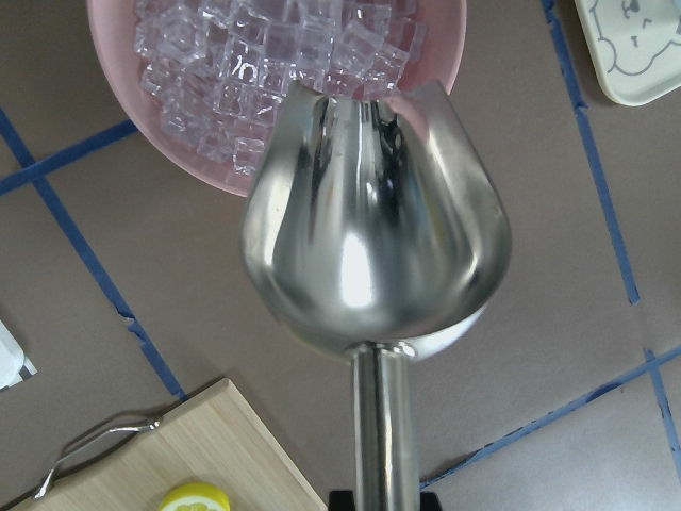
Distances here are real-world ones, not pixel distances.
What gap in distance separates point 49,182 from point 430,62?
0.275m

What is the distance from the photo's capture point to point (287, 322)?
0.442 ft

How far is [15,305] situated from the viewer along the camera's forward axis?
36.5cm

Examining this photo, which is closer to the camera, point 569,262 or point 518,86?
point 518,86

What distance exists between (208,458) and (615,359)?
38.4 cm

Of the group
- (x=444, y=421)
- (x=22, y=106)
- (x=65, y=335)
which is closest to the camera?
(x=22, y=106)

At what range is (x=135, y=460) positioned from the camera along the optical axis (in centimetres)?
39.4

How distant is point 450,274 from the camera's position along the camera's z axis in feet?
0.424

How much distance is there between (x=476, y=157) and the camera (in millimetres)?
152

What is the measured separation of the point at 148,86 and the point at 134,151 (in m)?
0.080

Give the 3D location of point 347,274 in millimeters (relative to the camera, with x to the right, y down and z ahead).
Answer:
(1, 5, 127)

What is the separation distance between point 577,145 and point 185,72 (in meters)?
0.313

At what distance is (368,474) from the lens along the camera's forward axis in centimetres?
11.7

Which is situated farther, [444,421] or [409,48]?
[444,421]

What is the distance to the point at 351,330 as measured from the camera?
0.127 metres

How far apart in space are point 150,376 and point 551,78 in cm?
40.1

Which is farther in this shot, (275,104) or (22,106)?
(22,106)

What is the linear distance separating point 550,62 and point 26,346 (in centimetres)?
46.4

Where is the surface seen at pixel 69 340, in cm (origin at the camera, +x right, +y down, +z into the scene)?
(-21.0, 6.7, 37.9)

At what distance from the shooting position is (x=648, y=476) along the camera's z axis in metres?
0.514

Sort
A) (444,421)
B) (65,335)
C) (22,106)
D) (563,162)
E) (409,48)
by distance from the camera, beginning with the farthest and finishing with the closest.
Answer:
(444,421) > (563,162) > (65,335) > (22,106) > (409,48)

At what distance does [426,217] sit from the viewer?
0.431 feet

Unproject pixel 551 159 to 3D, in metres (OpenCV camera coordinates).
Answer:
(0.175, -0.079, 0.410)
